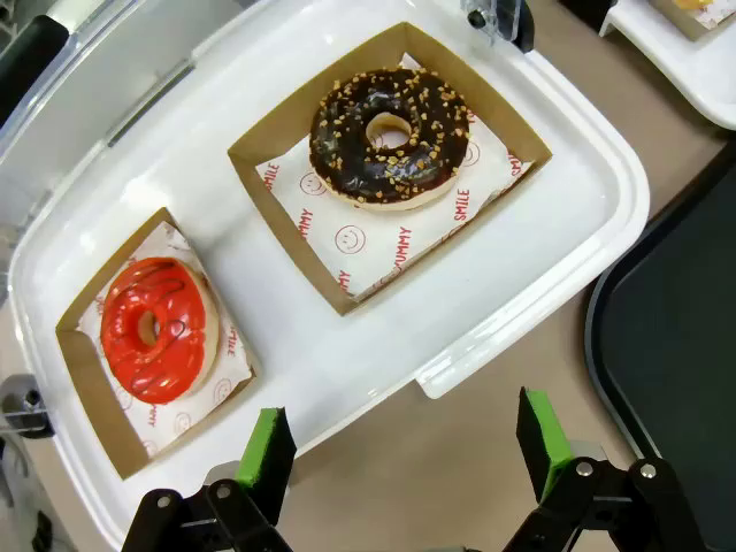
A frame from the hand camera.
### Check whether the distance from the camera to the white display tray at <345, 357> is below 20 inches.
yep

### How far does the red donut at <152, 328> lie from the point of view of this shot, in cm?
24.6 centimetres

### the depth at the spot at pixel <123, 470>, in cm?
23.8 centimetres

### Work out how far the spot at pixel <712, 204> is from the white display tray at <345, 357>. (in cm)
26.7 centimetres

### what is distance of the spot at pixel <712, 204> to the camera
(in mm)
211 millimetres

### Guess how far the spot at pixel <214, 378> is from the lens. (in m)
0.252 metres

